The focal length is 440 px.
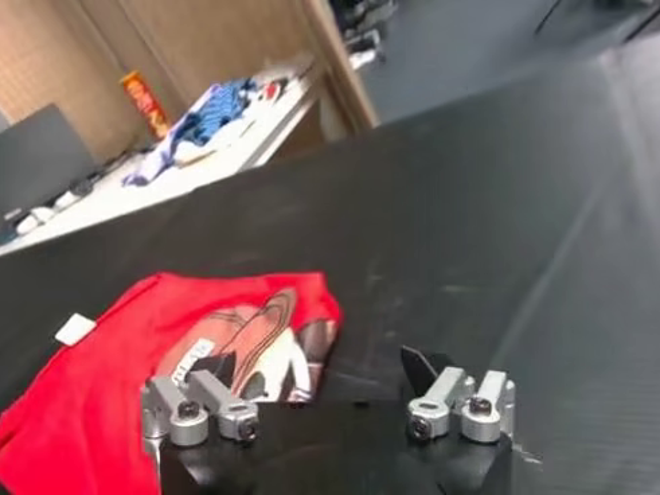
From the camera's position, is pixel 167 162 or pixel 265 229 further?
pixel 167 162

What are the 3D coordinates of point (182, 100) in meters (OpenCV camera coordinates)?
(-0.512, -0.507, 1.500)

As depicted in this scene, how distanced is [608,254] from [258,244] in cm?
35.7

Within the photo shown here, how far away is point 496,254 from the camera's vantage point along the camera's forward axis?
13.31 inches

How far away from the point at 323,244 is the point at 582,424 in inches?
11.62

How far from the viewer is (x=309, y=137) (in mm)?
1208

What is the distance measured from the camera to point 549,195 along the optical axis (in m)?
0.370

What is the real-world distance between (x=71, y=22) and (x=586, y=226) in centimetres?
168.7

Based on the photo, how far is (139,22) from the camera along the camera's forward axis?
1367 millimetres

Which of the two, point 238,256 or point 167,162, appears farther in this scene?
point 167,162

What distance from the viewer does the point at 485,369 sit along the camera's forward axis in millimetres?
259

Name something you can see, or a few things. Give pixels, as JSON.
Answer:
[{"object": "black cloth", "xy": [316, 377]}]

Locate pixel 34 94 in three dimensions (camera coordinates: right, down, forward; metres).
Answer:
(-1.015, -0.524, 1.447)

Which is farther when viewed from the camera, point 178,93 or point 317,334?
point 178,93

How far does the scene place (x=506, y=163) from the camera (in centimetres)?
44.1

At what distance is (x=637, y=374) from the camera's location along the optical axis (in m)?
0.223

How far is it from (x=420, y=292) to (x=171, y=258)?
0.403 meters

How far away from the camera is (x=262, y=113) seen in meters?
1.104
